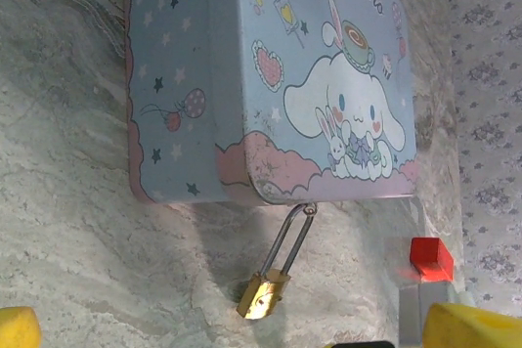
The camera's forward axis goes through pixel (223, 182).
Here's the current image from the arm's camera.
vector from the fingertips to the padlock, camera axes (x right, y forward, z up), in cm? Answer: 2.3, 12.0, -2.1
